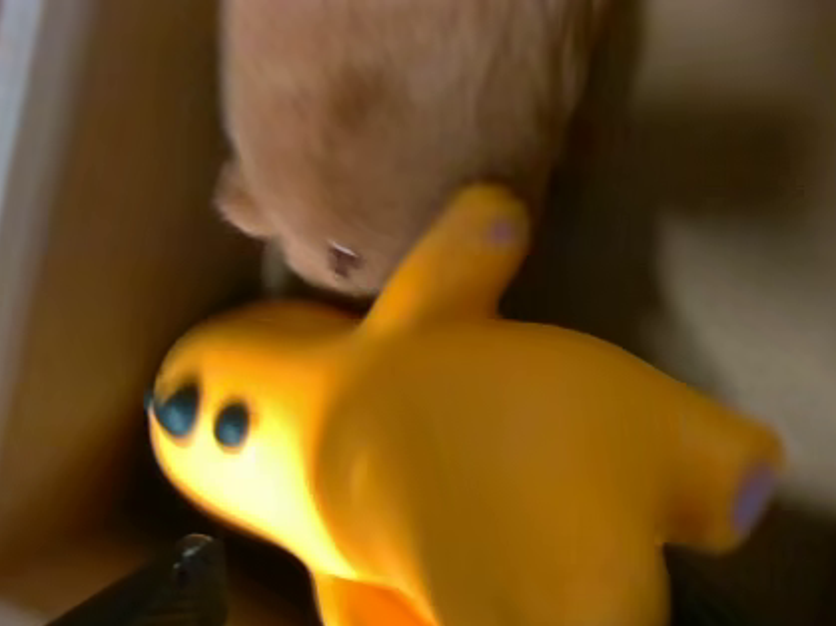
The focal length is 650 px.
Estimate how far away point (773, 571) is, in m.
0.18
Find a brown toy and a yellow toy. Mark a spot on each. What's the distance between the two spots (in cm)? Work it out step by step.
Brown toy: pixel (402, 98), depth ≈ 11.9 cm
Yellow toy: pixel (437, 441), depth ≈ 9.4 cm
Difference across the image ≈ 6.0 cm
Depth difference = 11.9 − 9.4 = 2.5 cm
Total distance = √(difference across the image² + depth difference²) = √(6.0² + 2.5²) = 6.5 cm
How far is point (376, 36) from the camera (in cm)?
11.6
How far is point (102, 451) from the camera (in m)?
0.15
